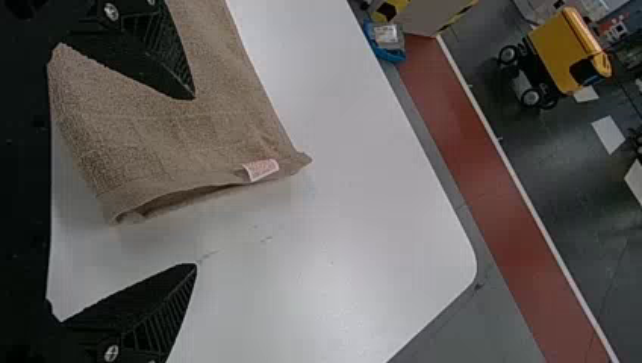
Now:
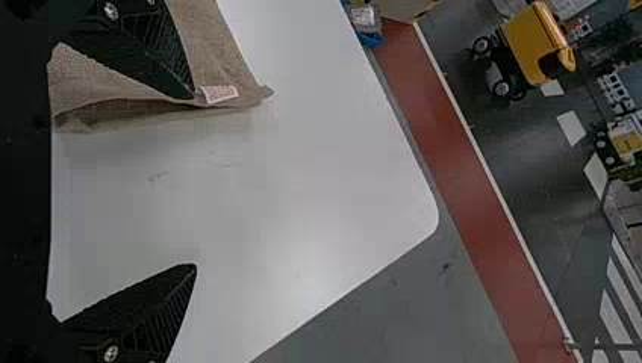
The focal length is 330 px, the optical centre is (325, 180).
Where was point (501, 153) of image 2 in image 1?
[533, 165]
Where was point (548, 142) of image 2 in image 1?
[584, 151]
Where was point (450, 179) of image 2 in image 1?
[479, 194]
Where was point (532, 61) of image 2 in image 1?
[563, 68]
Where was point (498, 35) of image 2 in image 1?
[526, 43]
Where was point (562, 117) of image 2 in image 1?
[598, 123]
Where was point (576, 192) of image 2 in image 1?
[616, 202]
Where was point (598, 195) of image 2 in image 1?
[641, 205]
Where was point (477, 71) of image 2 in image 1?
[505, 81]
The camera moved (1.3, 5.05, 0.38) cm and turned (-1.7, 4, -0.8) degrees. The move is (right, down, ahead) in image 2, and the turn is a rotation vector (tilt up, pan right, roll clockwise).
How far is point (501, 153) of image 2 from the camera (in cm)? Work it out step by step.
Same point in image 1: (533, 165)
Lens distortion: small
Corrected for the turn = (533, 165) rotated by (1.7, -4, 0.8) degrees = (503, 159)
Disparity in y = 159 − 153 = 6 px, too small to triangulate
Depth by eye ≈ 309.1 cm
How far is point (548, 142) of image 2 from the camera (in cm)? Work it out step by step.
Same point in image 1: (584, 151)
Lens distortion: small
Corrected for the turn = (584, 151) rotated by (1.7, -4, 0.8) degrees = (550, 146)
Disparity in y = 146 − 142 = 4 px, too small to triangulate
Depth by eye ≈ 433.3 cm
